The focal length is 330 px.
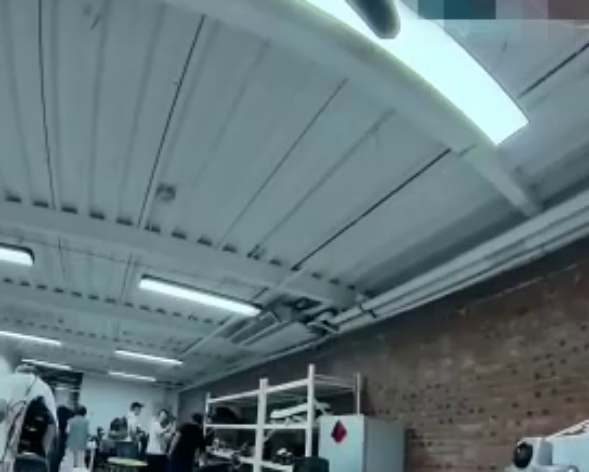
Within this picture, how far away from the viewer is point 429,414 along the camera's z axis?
2588mm

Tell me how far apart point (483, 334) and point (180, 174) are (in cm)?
257.7

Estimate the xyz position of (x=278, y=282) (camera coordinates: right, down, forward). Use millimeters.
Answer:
(-147, 440, 3219)

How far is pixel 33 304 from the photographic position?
3431mm

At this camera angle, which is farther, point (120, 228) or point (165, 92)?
point (120, 228)

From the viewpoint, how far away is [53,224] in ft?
7.425

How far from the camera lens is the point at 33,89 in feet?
5.006

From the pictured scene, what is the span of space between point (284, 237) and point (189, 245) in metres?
0.835

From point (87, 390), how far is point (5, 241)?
278.4 centimetres

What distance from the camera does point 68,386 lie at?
3935 millimetres

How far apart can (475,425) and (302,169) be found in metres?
2.262

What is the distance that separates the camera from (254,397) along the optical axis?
3986 millimetres

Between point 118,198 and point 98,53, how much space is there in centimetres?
116.2

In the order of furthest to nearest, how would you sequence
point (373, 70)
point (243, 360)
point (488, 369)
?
point (243, 360) → point (488, 369) → point (373, 70)

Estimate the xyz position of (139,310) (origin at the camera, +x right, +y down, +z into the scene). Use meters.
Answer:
(-2.105, 0.953, 4.107)

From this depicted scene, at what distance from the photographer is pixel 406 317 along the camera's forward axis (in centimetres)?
326.3

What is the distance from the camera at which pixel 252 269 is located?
3.115m

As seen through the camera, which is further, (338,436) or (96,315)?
(96,315)

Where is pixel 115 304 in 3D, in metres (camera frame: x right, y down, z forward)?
(-2.407, 0.829, 3.975)

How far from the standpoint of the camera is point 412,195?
8.324ft

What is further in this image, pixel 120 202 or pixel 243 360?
pixel 243 360

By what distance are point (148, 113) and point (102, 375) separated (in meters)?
4.252

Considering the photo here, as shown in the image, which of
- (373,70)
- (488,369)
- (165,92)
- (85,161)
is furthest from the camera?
(488,369)
